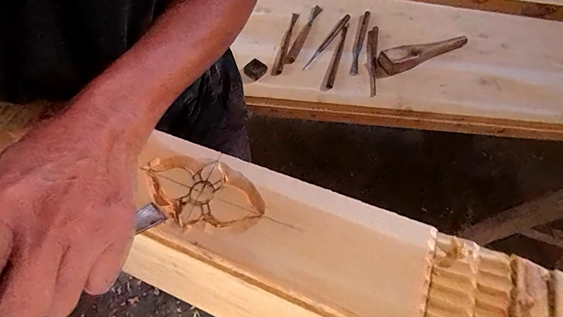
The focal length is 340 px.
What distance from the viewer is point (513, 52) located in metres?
1.032

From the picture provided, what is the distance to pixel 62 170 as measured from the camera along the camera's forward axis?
0.652 feet

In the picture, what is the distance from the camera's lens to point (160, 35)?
0.283 m

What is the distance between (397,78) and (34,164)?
3.114ft

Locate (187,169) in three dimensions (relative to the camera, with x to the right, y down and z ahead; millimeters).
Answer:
(-76, 8, 273)

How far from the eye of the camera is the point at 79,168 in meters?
0.208

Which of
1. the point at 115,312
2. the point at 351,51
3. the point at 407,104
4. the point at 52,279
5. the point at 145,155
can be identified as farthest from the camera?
the point at 115,312

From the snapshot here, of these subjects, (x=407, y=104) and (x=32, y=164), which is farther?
(x=407, y=104)

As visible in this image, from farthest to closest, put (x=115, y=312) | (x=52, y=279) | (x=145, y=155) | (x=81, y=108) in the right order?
(x=115, y=312) → (x=145, y=155) → (x=81, y=108) → (x=52, y=279)

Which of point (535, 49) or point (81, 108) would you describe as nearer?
point (81, 108)

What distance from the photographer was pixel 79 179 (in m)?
0.204

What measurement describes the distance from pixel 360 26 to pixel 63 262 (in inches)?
42.31

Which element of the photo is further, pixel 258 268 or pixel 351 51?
pixel 351 51

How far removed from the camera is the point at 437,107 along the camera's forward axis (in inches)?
36.42

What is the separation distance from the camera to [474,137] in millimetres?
1430

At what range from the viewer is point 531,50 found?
1042 millimetres

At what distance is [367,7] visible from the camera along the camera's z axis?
1113 millimetres

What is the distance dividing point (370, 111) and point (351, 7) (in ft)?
1.383

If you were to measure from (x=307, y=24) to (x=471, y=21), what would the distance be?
519mm

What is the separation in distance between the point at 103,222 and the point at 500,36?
4.054 feet

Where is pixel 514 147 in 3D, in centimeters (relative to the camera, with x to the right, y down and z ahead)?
(85.6, -4.5, 130.7)

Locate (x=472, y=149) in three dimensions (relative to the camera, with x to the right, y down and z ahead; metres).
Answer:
(0.779, -0.040, 1.444)

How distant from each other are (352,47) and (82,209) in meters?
0.955
